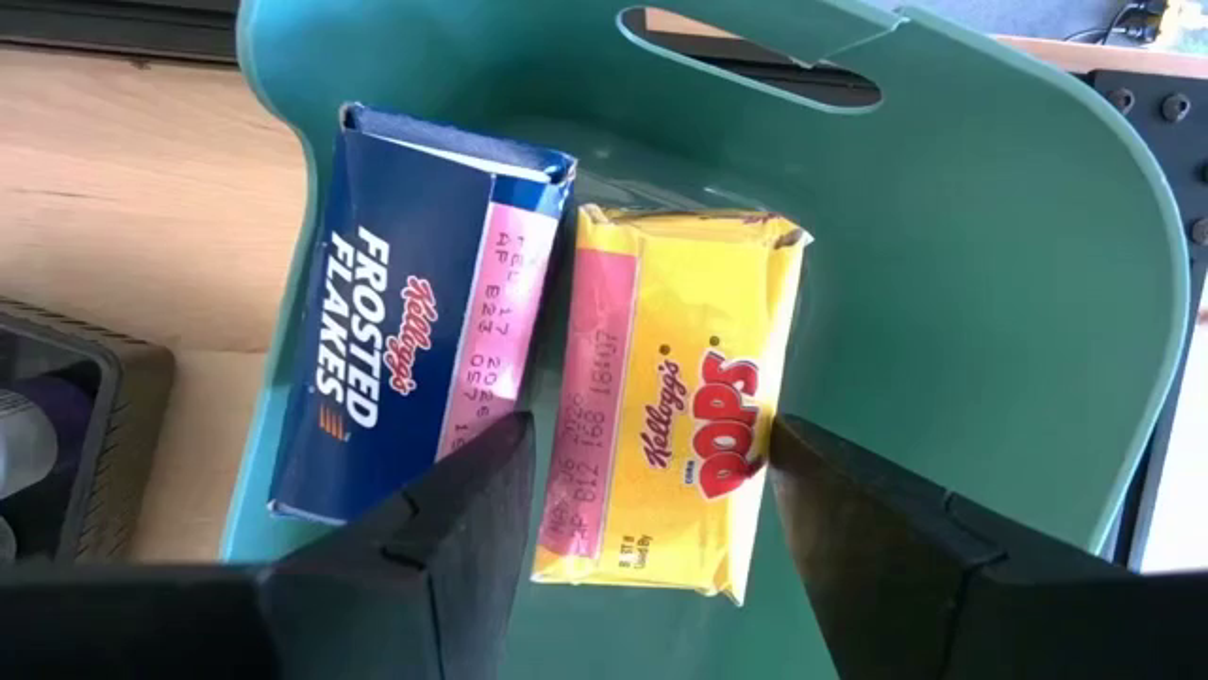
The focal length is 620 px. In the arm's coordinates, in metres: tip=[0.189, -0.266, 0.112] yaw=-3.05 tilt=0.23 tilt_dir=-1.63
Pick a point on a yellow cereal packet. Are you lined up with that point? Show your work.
Yellow cereal packet: pixel (686, 274)
Where the gripper would land: (661, 441)
Gap right in the image ≈ 0.004 m
Gap up in the image ≈ 0.029 m
Image right, in the arm's axes = (cos(yaw), sin(yaw)) = (cos(-3.05), sin(-3.05)) = (-0.996, -0.091)
Image up, in the arm's axes = (-sin(yaw), cos(yaw)) = (0.091, -0.996)
Move = gap right × image right + gap up × image up = 0.004 × (-0.996, -0.091) + 0.029 × (0.091, -0.996) = (-0.001, -0.029) m
Target = tip + move = (0.189, -0.266) + (-0.001, -0.029) = (0.188, -0.295) m
Length of the move = √((-0.001)² + (-0.029)²) = 0.029 m
Lined up (within 0.02 m)? 0.029 ≥ 0.02, so no
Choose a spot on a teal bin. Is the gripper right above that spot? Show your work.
Teal bin: pixel (988, 327)
Where the gripper would land: (661, 441)
Gap right in the image ≈ 0.088 m
Gap up in the image ≈ 0.015 m
Image right, in the arm's axes = (cos(yaw), sin(yaw)) = (cos(-3.05), sin(-3.05)) = (-0.996, -0.091)
Image up, in the arm's axes = (-sin(yaw), cos(yaw)) = (0.091, -0.996)
Move = gap right × image right + gap up × image up = 0.088 × (-0.996, -0.091) + 0.015 × (0.091, -0.996) = (-0.086, -0.023) m
Target = tip + move = (0.189, -0.266) + (-0.086, -0.023) = (0.103, -0.289) m
Length of the move = √((-0.086)² + (-0.023)²) = 0.089 m
Lined up (within 0.02 m)? 0.089 ≥ 0.02, so no
